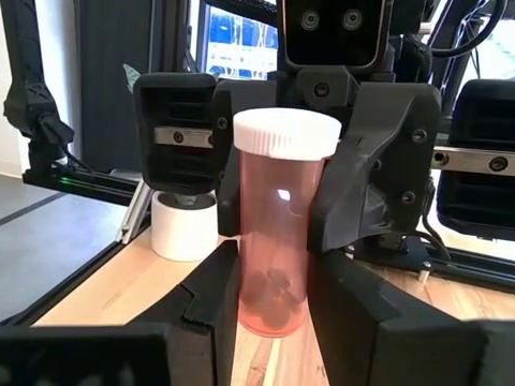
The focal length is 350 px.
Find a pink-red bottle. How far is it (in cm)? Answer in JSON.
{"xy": [285, 137], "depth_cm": 8.1}
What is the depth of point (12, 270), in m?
1.723
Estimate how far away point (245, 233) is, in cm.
9.7
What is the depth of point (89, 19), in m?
2.346
